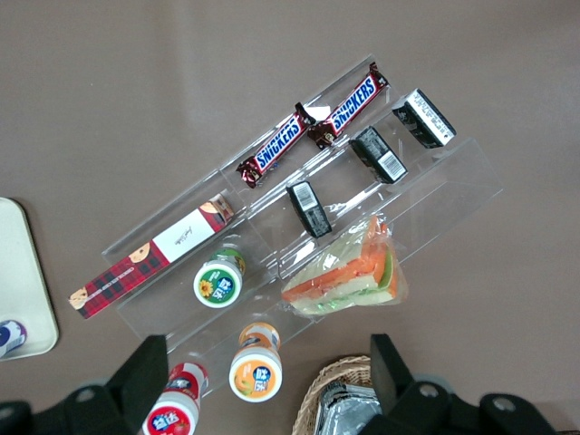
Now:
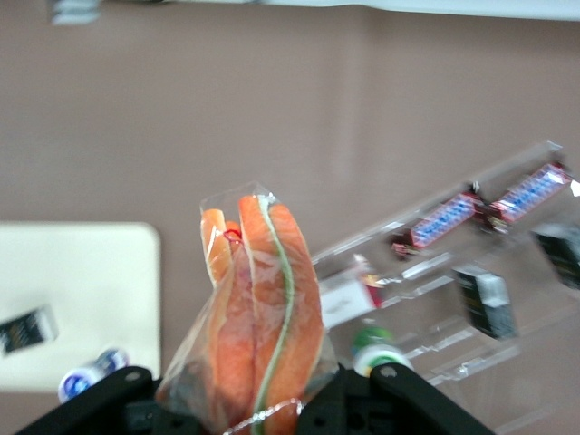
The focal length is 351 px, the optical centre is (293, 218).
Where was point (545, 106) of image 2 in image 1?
[362, 20]
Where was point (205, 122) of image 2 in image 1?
[40, 84]
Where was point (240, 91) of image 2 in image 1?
[68, 46]
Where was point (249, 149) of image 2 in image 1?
[92, 106]
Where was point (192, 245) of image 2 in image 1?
[59, 208]
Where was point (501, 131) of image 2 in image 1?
[326, 51]
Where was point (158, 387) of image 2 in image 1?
on the gripper
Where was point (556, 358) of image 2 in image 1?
[403, 248]
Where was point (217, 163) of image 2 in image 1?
[64, 124]
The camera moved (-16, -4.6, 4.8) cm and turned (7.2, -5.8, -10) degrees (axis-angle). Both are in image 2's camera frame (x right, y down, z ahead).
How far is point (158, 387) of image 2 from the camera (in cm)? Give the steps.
Match in image 1: it moves with the camera, so can't triangulate
Depth by eye ≈ 10.1 cm
